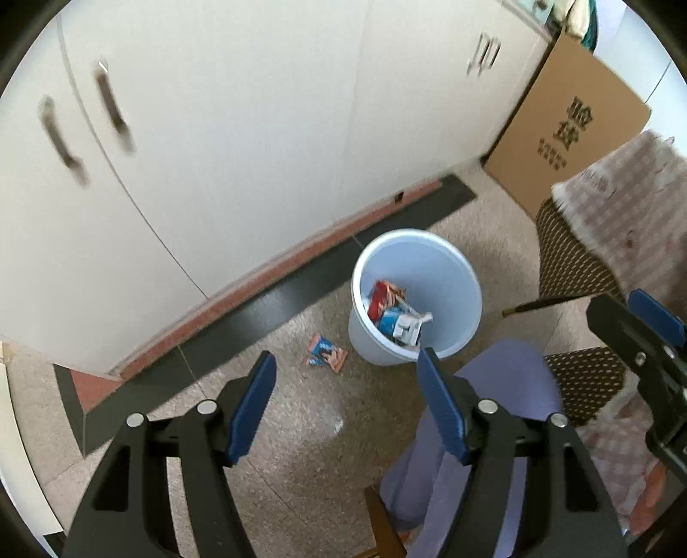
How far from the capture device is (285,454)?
20.69 inches

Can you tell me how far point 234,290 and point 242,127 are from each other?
0.452 meters

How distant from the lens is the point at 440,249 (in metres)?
0.501

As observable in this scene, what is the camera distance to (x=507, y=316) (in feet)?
2.451

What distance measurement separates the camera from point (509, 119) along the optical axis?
81.6 centimetres

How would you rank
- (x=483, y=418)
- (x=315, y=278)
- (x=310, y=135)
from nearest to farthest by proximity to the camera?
(x=483, y=418) → (x=310, y=135) → (x=315, y=278)

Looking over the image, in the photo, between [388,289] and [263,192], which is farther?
[388,289]

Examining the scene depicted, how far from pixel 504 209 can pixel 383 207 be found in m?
0.577

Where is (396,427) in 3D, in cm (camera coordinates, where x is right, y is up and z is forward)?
(12.9, -35.0, 58.3)

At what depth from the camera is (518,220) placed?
37.31 inches

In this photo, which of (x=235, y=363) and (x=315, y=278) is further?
(x=315, y=278)

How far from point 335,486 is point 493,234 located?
98.0cm

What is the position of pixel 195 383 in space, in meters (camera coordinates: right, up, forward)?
(-0.380, -0.247, 0.563)

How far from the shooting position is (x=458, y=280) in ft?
1.651

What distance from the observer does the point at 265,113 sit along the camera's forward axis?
0.972ft

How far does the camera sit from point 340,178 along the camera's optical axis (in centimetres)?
54.7

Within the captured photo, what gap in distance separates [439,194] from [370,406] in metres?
0.781

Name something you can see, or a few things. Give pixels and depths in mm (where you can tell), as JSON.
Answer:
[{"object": "pale blue bin", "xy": [415, 301]}, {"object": "red snack packet", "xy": [383, 296], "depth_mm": 623}, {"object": "dotted cover", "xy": [571, 262], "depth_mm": 332}, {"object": "white cabinets", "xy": [241, 142], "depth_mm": 313}, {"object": "blue-and-white carton", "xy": [402, 322], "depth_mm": 557}]
